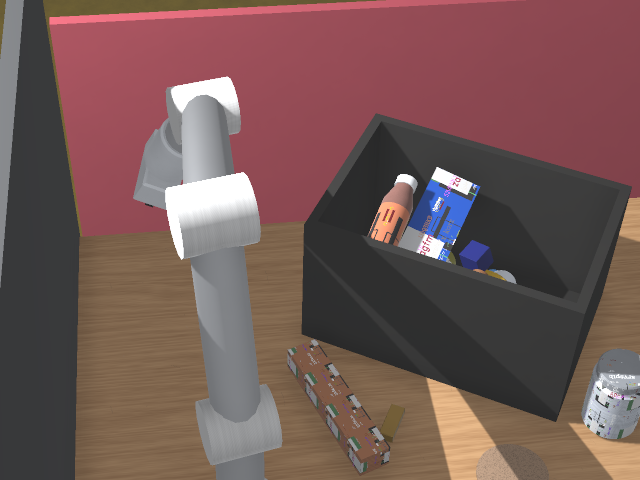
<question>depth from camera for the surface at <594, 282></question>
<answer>Roughly 1.53 m.</answer>
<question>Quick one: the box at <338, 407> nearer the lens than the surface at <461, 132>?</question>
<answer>yes</answer>
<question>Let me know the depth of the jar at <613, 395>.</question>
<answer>1.57 m.</answer>
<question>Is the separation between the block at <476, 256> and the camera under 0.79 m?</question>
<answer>no</answer>
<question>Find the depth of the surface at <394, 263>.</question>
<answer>It's 1.57 m away.</answer>
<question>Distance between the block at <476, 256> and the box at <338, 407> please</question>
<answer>Estimated: 0.28 m.</answer>
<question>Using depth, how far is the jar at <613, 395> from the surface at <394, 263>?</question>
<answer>~0.33 m</answer>
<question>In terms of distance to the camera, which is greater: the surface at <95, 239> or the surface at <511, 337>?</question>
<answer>The farther one is the surface at <95, 239>.</answer>
